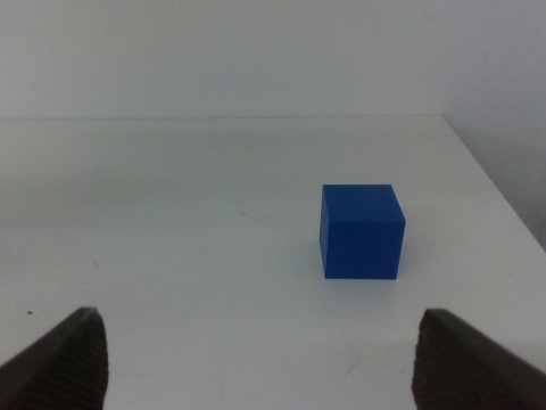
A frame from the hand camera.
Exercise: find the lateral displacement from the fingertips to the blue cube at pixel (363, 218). right: 80 millimetres
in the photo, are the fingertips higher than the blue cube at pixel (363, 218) no
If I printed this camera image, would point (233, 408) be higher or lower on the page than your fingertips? lower
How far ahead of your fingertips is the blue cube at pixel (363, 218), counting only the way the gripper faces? about 227 millimetres
